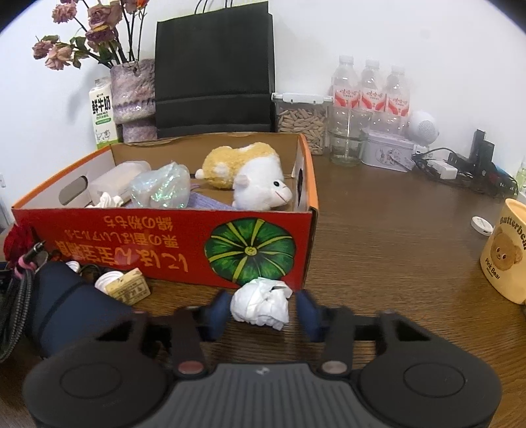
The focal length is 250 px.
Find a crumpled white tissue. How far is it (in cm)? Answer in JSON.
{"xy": [261, 304], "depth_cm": 14.6}
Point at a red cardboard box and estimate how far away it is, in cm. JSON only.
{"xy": [164, 243], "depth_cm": 16.1}
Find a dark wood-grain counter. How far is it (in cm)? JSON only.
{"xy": [394, 237], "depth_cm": 24.3}
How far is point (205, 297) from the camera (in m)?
0.18
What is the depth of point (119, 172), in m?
0.30
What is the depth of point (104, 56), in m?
0.36
